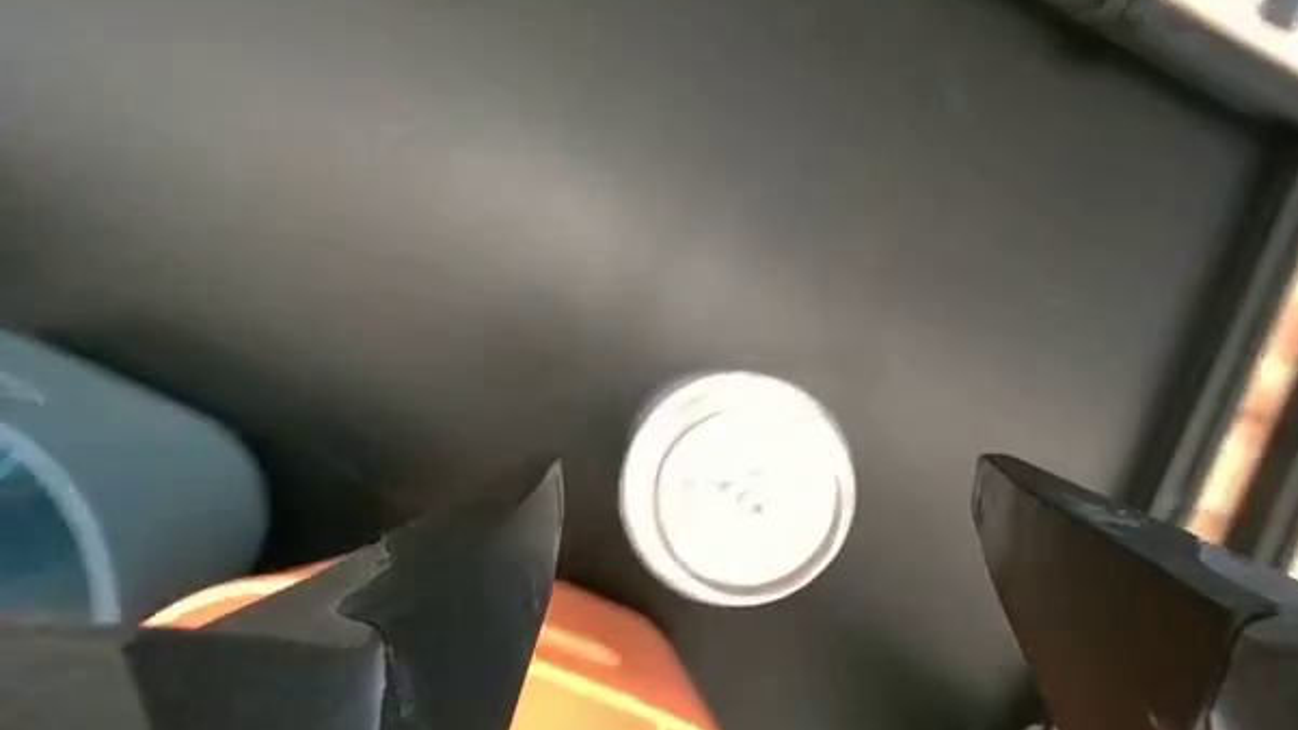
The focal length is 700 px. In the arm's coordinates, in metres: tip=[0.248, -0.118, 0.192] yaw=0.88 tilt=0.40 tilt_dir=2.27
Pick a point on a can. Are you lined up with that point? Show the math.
Can: at (739, 489)
Spot straight below the gripper: (718, 446)
Error right in the picture ≈ 0.006 m
Error up in the picture ≈ -0.012 m
Picture right, in the arm's axes = (cos(yaw), sin(yaw)) = (cos(0.88), sin(0.88)) = (0.637, 0.771)
Picture up, in the arm's axes = (-sin(yaw), cos(yaw)) = (-0.771, 0.637)
Move = error right × picture right + error up × picture up = 0.006 × (0.637, 0.771) + (-0.012) × (-0.771, 0.637) = (0.013, -0.003) m
Target = tip + move = (0.248, -0.118) + (0.013, -0.003) = (0.261, -0.121) m
Distance to move = √(0.013² + (-0.003)²) = 0.013 m
Lined up (within 0.02 m)? 0.013 < 0.02, so yes
